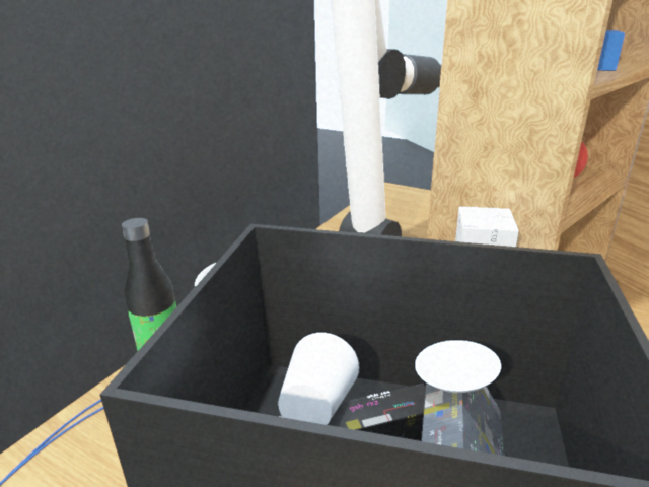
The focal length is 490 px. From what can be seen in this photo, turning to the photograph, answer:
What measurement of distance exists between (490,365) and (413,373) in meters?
0.206

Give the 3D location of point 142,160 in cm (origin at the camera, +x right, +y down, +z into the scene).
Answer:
(-34.3, -15.6, 92.3)

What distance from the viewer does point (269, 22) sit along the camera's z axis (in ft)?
3.767

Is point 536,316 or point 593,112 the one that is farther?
point 593,112

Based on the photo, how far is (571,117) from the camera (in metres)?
0.593

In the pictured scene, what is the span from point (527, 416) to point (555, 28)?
46.7 centimetres

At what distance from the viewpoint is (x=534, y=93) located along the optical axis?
615mm

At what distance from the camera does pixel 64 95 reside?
0.768 metres

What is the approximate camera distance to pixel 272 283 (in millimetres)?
636

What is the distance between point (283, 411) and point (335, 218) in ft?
2.348

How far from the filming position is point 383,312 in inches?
24.23

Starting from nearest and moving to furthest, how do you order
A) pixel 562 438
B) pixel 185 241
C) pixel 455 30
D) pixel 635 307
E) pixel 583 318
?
pixel 583 318 < pixel 562 438 < pixel 455 30 < pixel 635 307 < pixel 185 241

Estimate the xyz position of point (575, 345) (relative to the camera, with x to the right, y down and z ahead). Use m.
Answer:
(0.286, 0.116, 0.559)

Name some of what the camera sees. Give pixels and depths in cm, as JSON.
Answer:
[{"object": "cup", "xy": [317, 378], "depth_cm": 47.9}, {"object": "bowl", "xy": [457, 366], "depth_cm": 46.8}]

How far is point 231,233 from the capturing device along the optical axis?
3.935 ft

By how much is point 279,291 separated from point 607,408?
38.1cm

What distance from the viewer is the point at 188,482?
37.5cm

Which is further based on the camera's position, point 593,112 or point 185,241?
point 185,241
